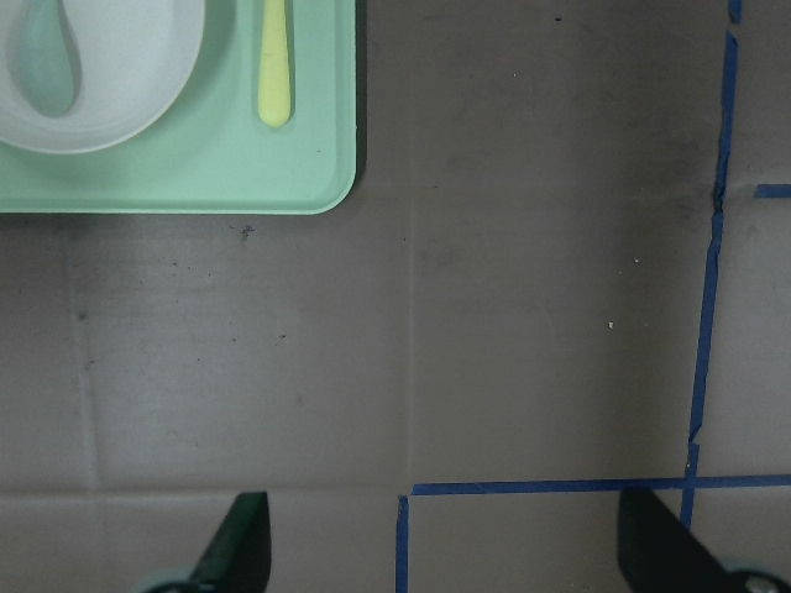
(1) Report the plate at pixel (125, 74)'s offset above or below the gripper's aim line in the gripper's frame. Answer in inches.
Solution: 7.2 up
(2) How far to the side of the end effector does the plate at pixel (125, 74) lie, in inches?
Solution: 7.9 left
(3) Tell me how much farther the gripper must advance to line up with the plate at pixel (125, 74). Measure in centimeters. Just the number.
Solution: 25.7
